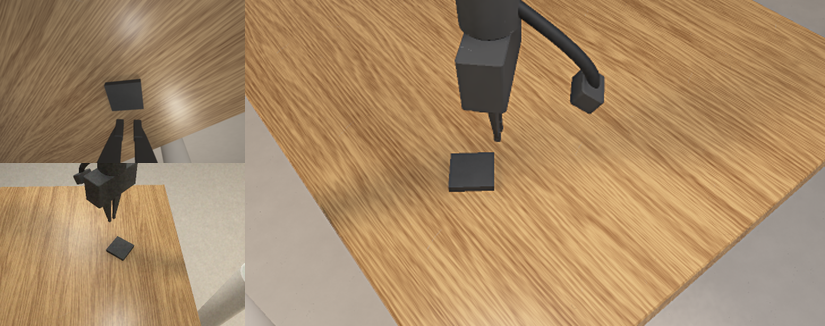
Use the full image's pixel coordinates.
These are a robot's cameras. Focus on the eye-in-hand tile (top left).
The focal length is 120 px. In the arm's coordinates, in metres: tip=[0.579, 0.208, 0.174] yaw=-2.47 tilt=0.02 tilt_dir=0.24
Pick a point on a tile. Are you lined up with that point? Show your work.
Tile: at (125, 94)
Spot straight below the gripper: (130, 74)
Offset right in the image ≈ -0.008 m
Offset up in the image ≈ -0.033 m
Image right, in the arm's axes = (cos(yaw), sin(yaw)) = (cos(-2.47), sin(-2.47)) = (-0.783, -0.622)
Image up, in the arm's axes = (-sin(yaw), cos(yaw)) = (0.622, -0.783)
Move = offset right * image right + offset up * image up = -0.008 * (-0.783, -0.622) + (-0.033) * (0.622, -0.783) = (-0.014, 0.031) m
New position = tip + move = (0.579, 0.208) + (-0.014, 0.031) = (0.565, 0.239) m
Length of the move = sqrt((-0.014)^2 + 0.031^2) = 0.034 m
Lined up (within 0.02 m)? 0.034 >= 0.02, so no
